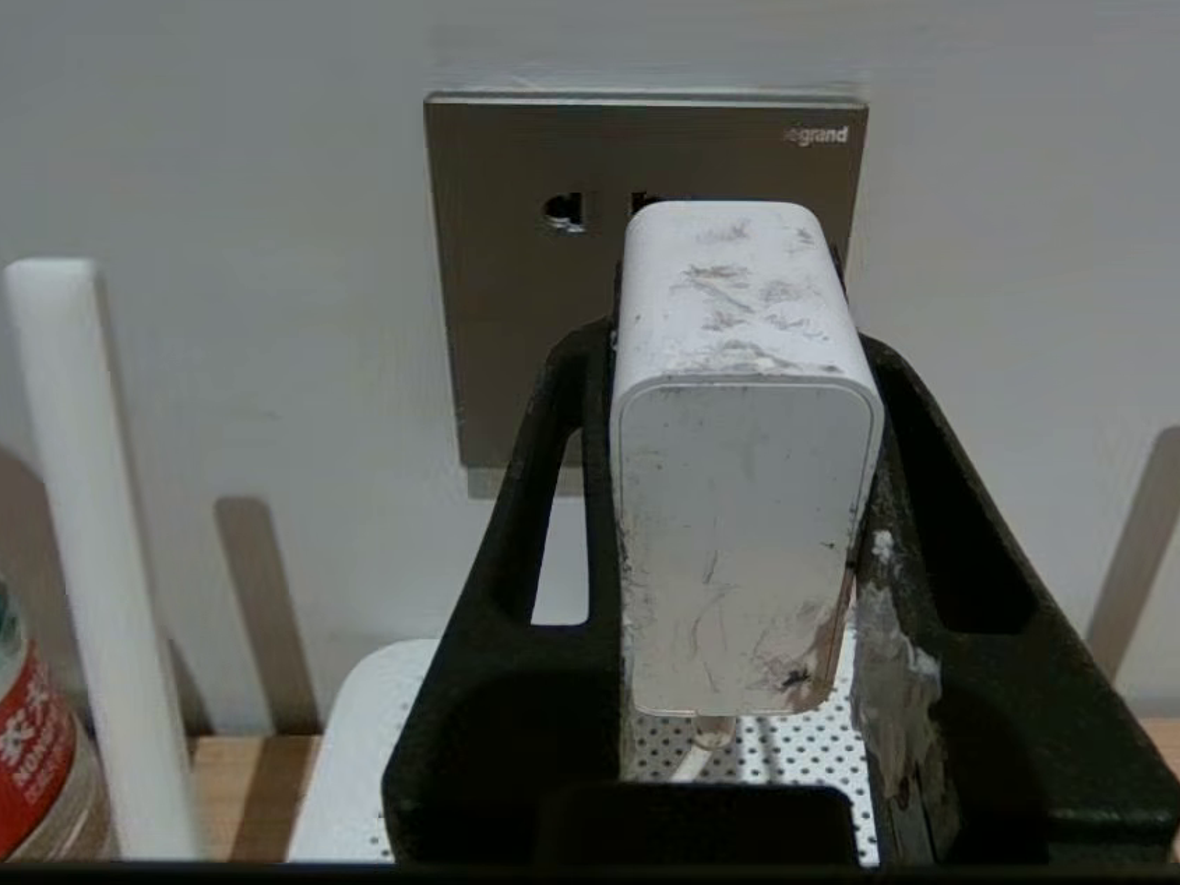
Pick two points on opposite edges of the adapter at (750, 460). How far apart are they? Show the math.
Actual span ≈ 2.9 cm
Opposite edges: (610, 460), (879, 460)
Span in the image = 879 − 610 = 269 px
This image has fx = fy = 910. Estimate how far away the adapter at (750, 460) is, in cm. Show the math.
Distance = focal length × actual span / span in the image = 910 × 2.9 / 269 = 9.8 cm
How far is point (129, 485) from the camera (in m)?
0.160
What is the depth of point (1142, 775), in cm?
6.8
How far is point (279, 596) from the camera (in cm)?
25.1
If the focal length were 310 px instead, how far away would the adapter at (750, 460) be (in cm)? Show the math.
Distance = focal length × actual span / span in the image = 310 × 2.9 / 269 = 3.3 cm
